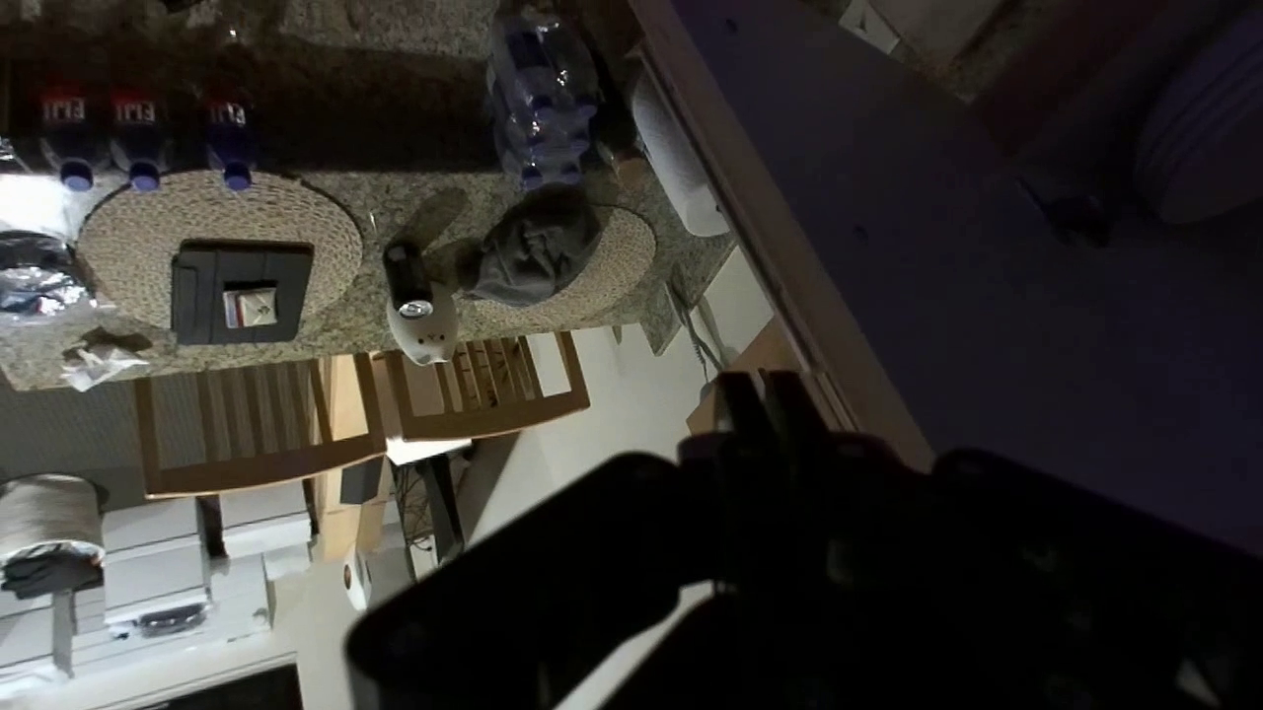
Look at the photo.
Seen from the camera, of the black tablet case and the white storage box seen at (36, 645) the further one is the white storage box.
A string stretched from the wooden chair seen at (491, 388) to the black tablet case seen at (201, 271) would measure 77.1 cm.
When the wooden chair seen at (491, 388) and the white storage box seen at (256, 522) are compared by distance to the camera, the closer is the wooden chair.
